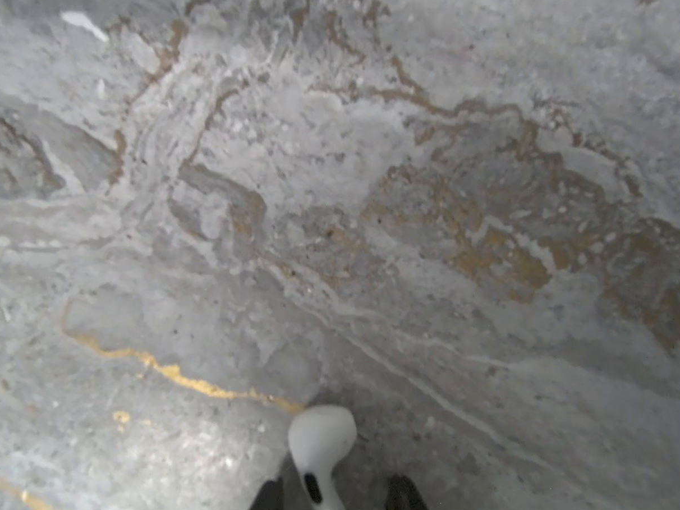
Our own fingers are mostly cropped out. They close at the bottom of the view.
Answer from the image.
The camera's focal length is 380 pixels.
Q: how far is the white earbud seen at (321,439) in front of gripper along the direction its pointing
In cm, please. Leave out the unit.
A: 0.6
Q: For the fingers to point straight at the white earbud, how much horizontal and vertical travel is needed? In cm, please. Leave out the unit. Count right and up as positive.
A: (-0.3, +1.4)
